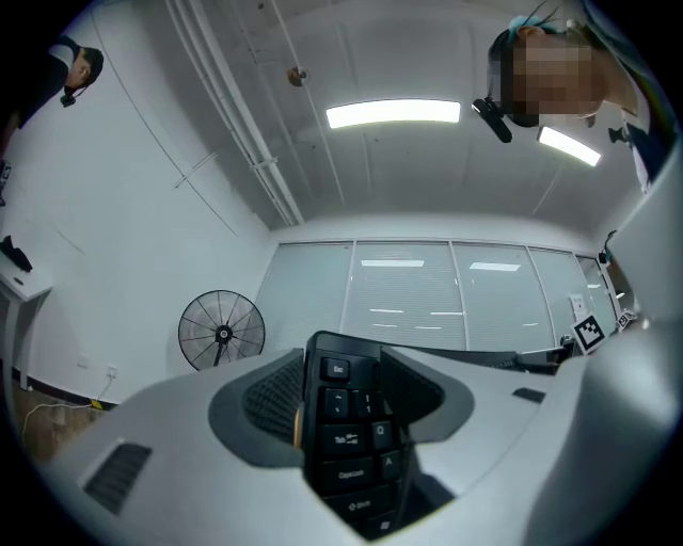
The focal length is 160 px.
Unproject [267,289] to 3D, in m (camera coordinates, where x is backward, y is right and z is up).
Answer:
(-1.394, -0.689, -0.136)

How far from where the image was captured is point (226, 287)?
112.1cm

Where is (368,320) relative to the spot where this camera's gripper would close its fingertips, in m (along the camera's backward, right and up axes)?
(-0.887, 0.159, -0.239)

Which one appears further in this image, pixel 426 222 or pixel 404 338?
pixel 426 222

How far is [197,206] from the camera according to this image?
2.704 feet

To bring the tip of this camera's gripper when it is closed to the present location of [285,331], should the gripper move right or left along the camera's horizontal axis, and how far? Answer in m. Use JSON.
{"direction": "left", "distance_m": 0.458}

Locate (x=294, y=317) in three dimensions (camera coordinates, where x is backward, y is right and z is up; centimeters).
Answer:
(-121.1, -38.0, -33.4)

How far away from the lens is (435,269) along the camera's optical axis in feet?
3.366

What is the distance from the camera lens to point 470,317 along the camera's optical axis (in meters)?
0.848

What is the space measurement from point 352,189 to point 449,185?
1128mm

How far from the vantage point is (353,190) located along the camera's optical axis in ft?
5.772

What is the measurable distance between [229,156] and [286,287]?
1.261 meters

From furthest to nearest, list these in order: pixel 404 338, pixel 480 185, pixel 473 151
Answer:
pixel 480 185 > pixel 473 151 > pixel 404 338

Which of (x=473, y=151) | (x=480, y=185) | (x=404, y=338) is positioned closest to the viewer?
(x=404, y=338)

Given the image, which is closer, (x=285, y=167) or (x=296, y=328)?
(x=296, y=328)

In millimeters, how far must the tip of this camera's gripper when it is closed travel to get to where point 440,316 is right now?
1002

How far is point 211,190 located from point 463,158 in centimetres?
233.6

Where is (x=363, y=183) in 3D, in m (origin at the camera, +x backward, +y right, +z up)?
(-1.782, 0.251, 1.098)

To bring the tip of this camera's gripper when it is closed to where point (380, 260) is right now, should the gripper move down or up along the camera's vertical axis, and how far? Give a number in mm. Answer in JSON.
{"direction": "up", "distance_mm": 158}

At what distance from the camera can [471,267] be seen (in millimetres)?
987

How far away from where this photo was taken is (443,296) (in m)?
0.935

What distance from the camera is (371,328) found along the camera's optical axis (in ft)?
3.172

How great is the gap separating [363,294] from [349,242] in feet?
1.586

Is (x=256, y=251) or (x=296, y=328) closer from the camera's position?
(x=296, y=328)

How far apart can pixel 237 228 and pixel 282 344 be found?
1.057 meters

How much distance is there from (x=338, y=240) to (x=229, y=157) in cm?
121.6

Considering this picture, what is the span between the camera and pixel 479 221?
1.159 meters
